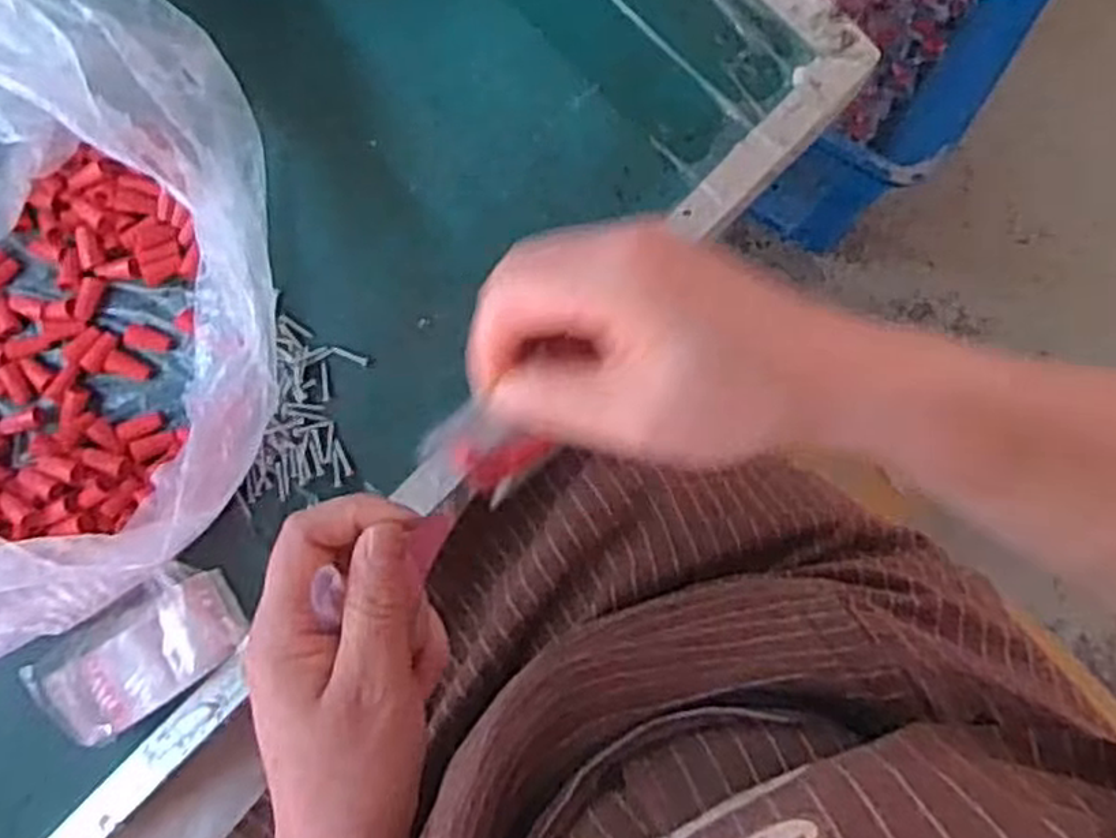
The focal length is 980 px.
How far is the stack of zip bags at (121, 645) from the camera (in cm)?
48.8
